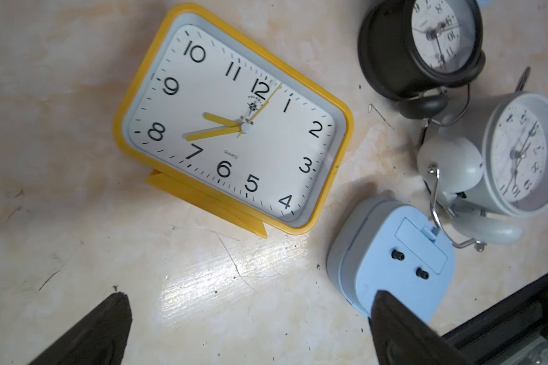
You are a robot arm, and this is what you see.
Does nudging the face-down blue clock @ (394, 258) toward the right edge of the picture mean closing in on the white clock @ (515, 153) sideways?
A. no
B. yes
=> B
Scanning the photo from top to bottom, which of the face-down blue clock @ (394, 258) or the yellow rectangular clock @ (234, 121) would you reach last?
A. the face-down blue clock
B. the yellow rectangular clock
=> A
If I stand where the camera is, which way do I move my hand to go from the face-down blue clock @ (394, 258) to the white clock @ (515, 153), right or left?
A. right
B. left
=> A
If a sheet were pulled sideways across the picture so it covered the small black clock @ (421, 35) before the yellow rectangular clock @ (234, 121), which side would it come from, right or left?
A. left
B. right
=> B
If I tell you to grab whichever is farther left in the image, which do you take, the small black clock @ (421, 35) or the yellow rectangular clock @ (234, 121)?
A. the small black clock
B. the yellow rectangular clock
=> B
